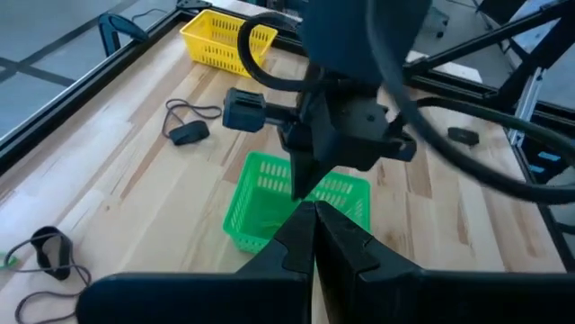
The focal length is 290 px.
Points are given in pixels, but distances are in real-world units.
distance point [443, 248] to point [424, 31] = 3.3m
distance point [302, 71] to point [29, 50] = 2.1m
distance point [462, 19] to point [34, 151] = 4.4m
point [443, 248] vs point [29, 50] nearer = point [443, 248]
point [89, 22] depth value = 2.2m
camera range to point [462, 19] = 3.5m
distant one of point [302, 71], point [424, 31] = point [424, 31]
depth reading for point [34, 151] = 0.4m
